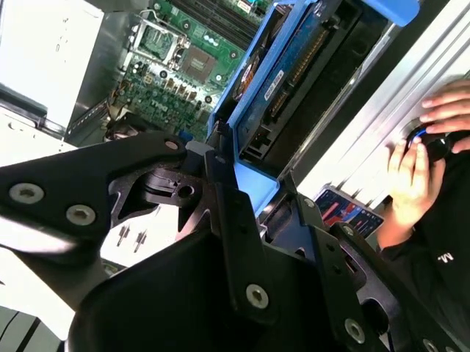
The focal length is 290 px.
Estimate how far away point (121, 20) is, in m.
0.315
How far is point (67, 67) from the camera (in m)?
0.283
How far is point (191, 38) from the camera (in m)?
0.399
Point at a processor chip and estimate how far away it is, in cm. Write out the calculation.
Location: (198, 65)
Endpoints: (185, 57), (211, 71)
Size in the image = sqrt((211 - 185)**2 + (71 - 57)**2) = 30 px
Actual size ~ 4.1 cm
Distance = focal length * actual size / size in the image = 290 * 4.1 / 30 = 39.6 cm
